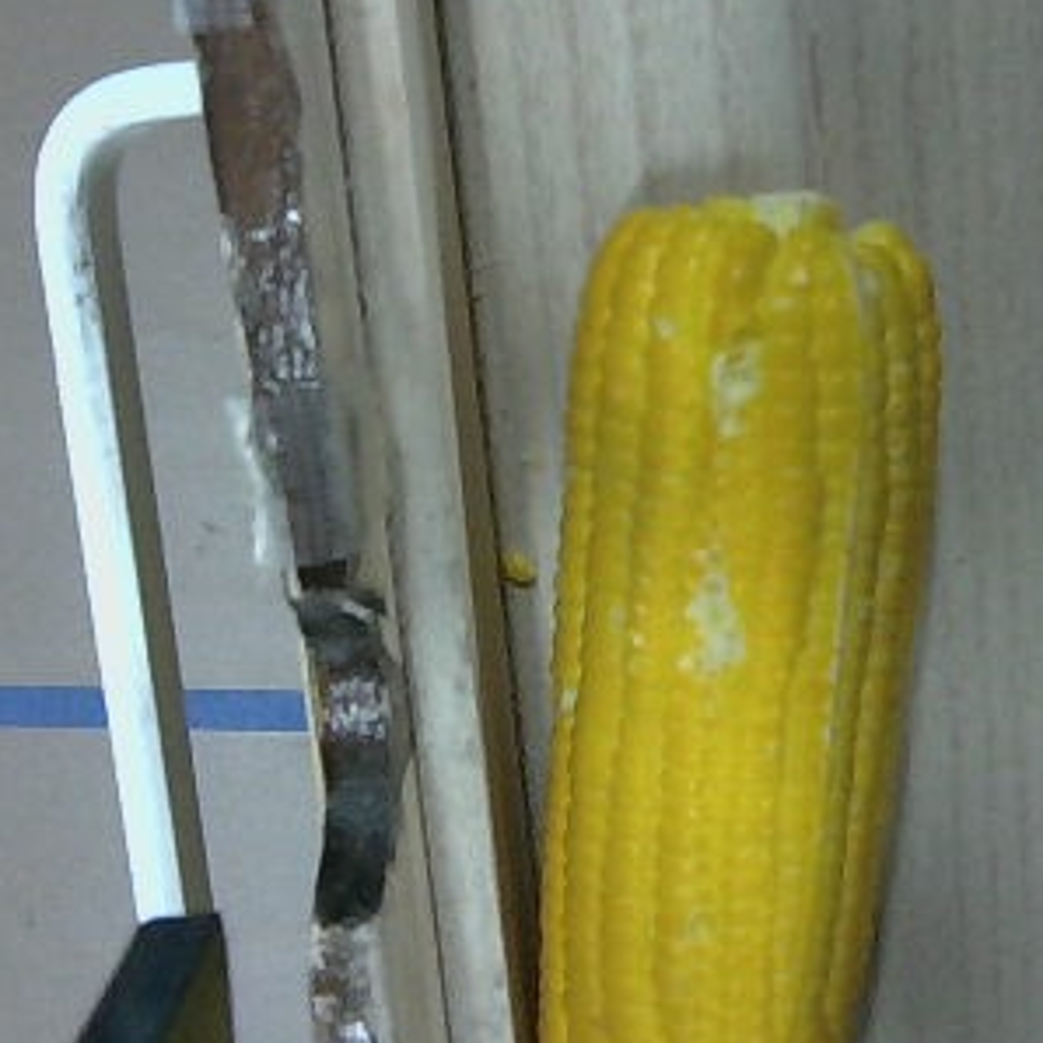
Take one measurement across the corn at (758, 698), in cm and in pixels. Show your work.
Real size ≈ 4.8 cm
Edge pixels: (558, 686), (900, 708)
Size in the image = √((900 - 558)² + (708 - 686)²) = 343 px
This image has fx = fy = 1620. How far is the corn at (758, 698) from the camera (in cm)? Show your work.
Depth = focal length × real size / size in the image = 1620 × 4.8 / 343 = 22.7 cm
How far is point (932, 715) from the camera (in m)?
0.24
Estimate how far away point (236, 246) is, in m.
0.18
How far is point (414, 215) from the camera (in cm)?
20.7
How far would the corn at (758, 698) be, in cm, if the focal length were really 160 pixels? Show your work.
Depth = focal length × real size / size in the image = 160 × 4.8 / 343 = 2.2 cm
